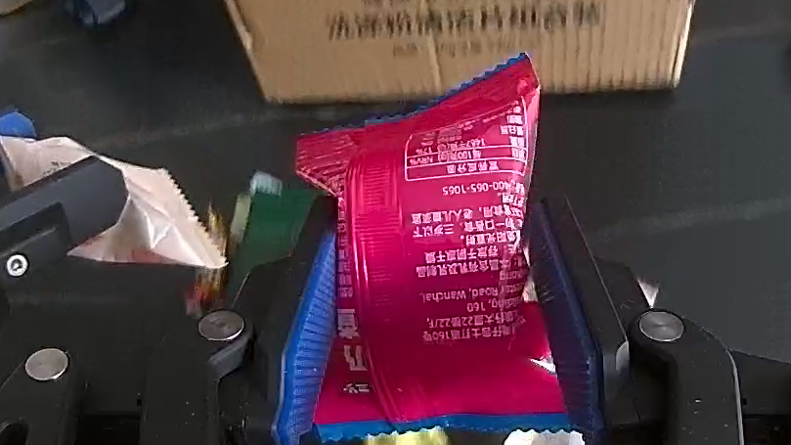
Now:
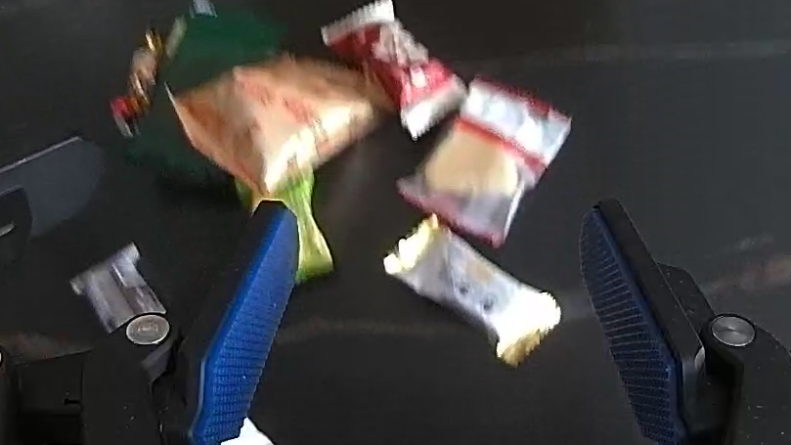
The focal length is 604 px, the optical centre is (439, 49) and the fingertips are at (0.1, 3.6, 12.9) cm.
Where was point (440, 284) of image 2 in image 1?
out of view
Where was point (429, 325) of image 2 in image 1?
out of view
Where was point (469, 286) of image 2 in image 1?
out of view
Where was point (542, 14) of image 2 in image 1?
[614, 182]
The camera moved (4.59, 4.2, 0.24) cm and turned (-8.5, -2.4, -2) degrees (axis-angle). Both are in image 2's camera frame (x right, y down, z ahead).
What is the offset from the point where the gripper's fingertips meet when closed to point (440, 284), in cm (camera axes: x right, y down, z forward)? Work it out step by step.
In image 1: out of view, so can't triangulate
Depth by eye ≈ 19.4 cm
Right of the camera ≈ 0.0 cm
Down from the camera ≈ 7.9 cm
Offset = (right, down, depth) - fingertips = (0.0, 7.9, 19.4) - (0.1, 3.6, 12.9) = (-0.1, 4.3, 6.5) cm
Would the fingertips close on that exact spot? no
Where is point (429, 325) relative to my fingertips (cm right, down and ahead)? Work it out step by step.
In image 1: out of view, so can't triangulate
Depth by eye ≈ 19.1 cm
Right of the camera ≈ -0.3 cm
Down from the camera ≈ 9.4 cm
Offset = (right, down, depth) - fingertips = (-0.3, 9.4, 19.1) - (0.1, 3.6, 12.9) = (-0.4, 5.8, 6.2) cm
Would the fingertips close on that exact spot? no
